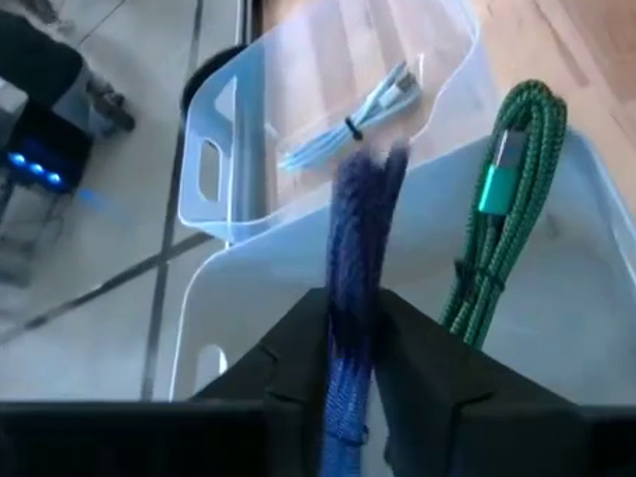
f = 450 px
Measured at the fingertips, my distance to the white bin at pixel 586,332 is 13.4 cm.
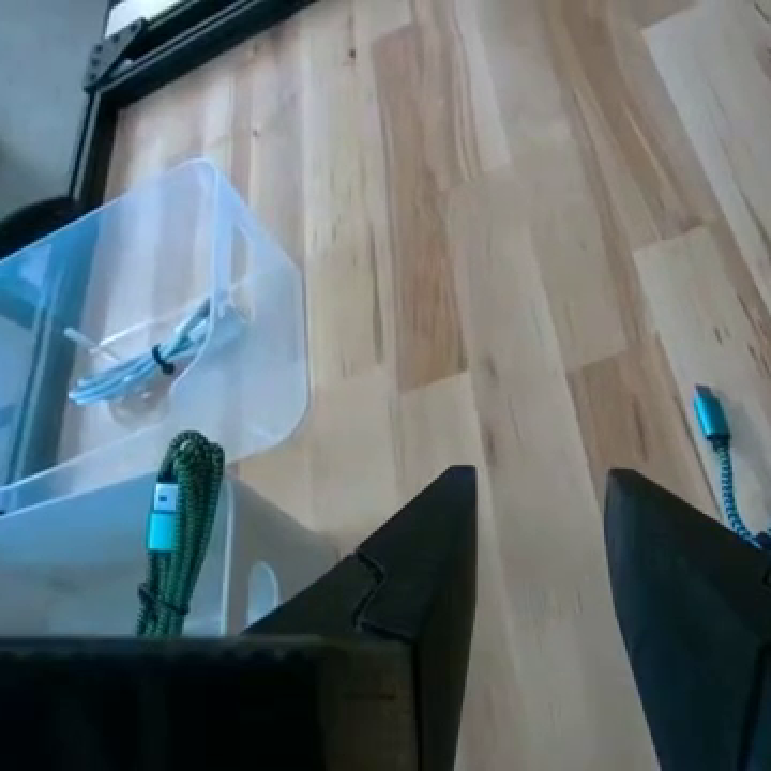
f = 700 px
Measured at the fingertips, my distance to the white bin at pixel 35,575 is 32.9 cm.
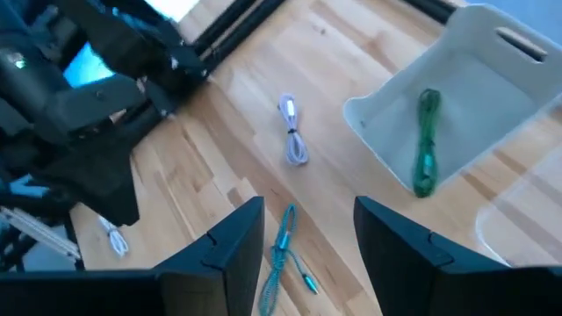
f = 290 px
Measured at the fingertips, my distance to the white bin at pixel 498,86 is 35.9 cm.
